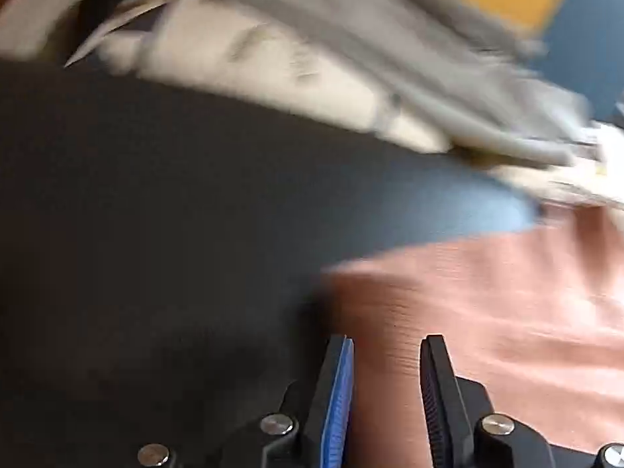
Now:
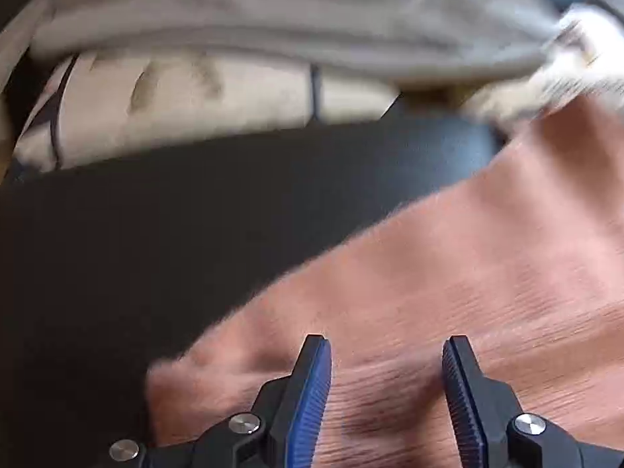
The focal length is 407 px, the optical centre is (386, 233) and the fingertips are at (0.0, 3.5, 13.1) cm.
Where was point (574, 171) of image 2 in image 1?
[576, 257]
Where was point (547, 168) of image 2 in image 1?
[558, 248]
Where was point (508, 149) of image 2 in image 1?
[533, 223]
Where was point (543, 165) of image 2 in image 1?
[555, 245]
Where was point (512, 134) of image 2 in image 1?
[540, 213]
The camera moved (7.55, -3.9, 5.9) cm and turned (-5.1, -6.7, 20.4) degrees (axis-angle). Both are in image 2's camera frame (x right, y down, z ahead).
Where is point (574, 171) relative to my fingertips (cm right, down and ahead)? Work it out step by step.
Match in image 1: (576, 257)
Lens distortion: too large to triangulate
Depth ~ 23.1 cm
Right of the camera ~ 11.7 cm
Down from the camera ~ -3.9 cm
Offset = (right, down, depth) - fingertips = (11.7, -3.9, 23.1) - (0.0, 3.5, 13.1) = (11.7, -7.4, 10.0) cm
If I closed now, would that point be between the fingertips? no
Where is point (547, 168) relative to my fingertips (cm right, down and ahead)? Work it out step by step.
Match in image 1: (558, 248)
Lens distortion: too large to triangulate
Depth ~ 22.7 cm
Right of the camera ~ 9.6 cm
Down from the camera ~ -3.9 cm
Offset = (right, down, depth) - fingertips = (9.6, -3.9, 22.7) - (0.0, 3.5, 13.1) = (9.6, -7.4, 9.6) cm
If I closed now, would that point be between the fingertips? no
